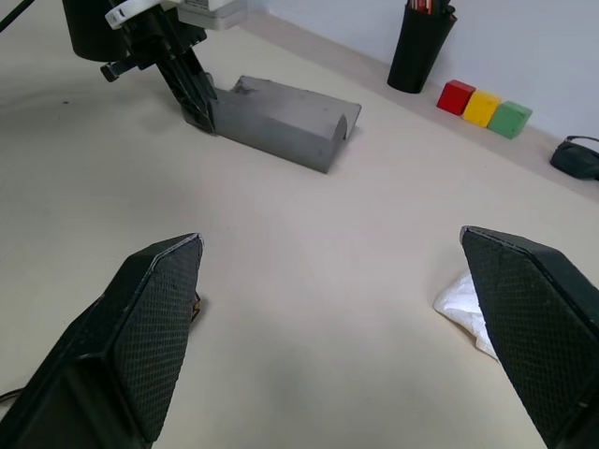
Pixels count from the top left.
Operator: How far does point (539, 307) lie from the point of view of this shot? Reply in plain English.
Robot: Around 6.9 centimeters.
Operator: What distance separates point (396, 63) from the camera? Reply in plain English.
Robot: Depth: 59.8 centimeters.
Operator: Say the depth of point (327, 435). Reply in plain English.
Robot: The camera is 15.2 centimeters from point (327, 435).
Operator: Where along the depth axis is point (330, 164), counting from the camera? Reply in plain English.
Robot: Approximately 34.5 centimeters.
